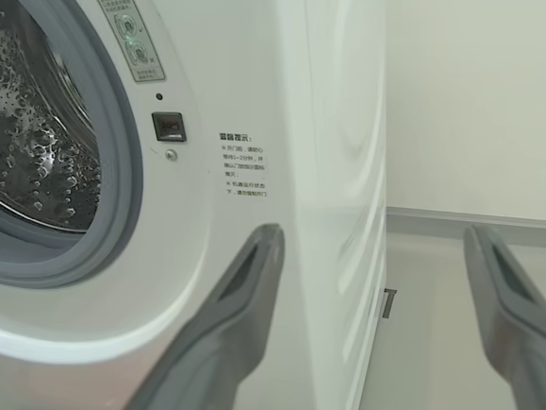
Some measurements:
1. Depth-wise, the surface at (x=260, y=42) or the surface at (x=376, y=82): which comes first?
surface at (x=260, y=42)
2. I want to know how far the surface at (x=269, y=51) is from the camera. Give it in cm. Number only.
26.6
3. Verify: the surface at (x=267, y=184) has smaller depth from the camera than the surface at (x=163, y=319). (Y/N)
Y
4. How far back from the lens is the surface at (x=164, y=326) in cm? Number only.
40.8
